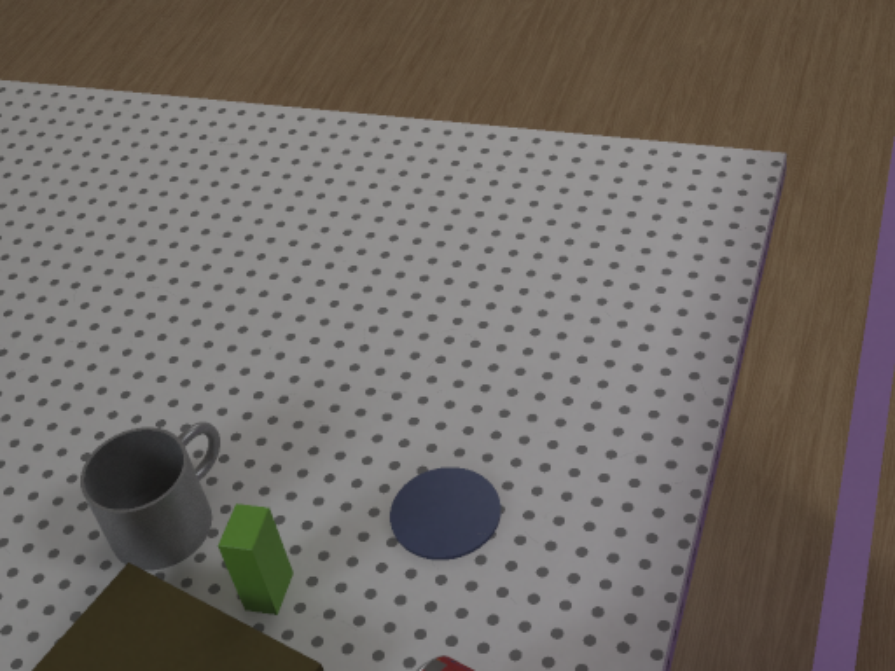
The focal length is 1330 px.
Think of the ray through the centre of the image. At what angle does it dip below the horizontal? 45 deg
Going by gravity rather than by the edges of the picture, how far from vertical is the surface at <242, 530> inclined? 90 deg
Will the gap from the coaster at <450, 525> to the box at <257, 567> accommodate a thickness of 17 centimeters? nope
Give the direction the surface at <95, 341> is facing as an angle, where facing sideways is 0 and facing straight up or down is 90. 90 deg
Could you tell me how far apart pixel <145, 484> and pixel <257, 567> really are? 18 centimeters
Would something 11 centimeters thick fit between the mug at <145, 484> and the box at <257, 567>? nope
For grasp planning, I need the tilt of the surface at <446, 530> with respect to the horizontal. 0 deg
